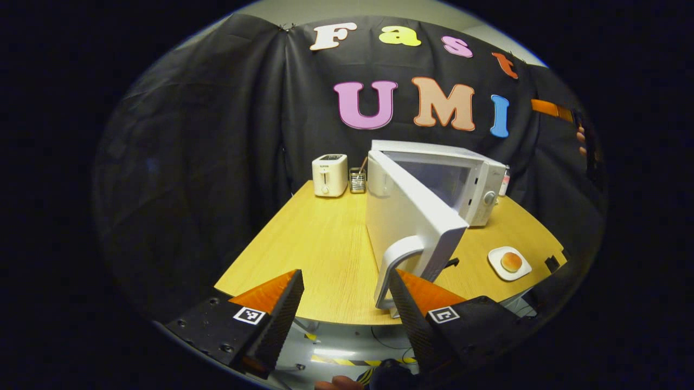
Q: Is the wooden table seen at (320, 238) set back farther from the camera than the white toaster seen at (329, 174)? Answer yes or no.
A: no
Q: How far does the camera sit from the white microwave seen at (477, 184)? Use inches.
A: 16.4
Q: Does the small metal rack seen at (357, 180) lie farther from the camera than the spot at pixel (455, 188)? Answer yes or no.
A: yes
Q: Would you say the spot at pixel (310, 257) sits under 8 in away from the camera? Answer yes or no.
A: no
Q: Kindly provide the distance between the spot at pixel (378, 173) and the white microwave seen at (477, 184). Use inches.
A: 13.6
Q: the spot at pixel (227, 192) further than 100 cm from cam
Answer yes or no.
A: no
